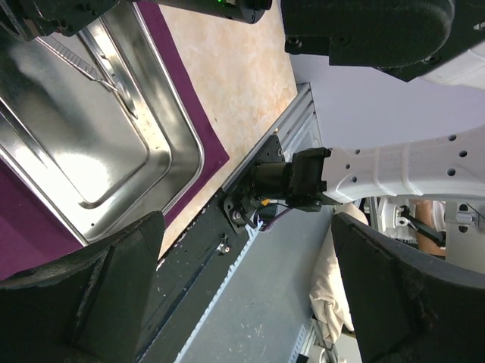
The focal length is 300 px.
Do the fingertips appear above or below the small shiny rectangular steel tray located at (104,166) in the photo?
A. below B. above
A
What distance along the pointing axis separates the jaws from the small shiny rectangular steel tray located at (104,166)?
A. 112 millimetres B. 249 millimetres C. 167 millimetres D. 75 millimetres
A
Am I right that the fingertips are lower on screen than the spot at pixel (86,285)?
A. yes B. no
B
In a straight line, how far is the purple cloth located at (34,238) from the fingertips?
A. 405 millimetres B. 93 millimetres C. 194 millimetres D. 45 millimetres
C
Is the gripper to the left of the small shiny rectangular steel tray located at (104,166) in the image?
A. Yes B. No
B
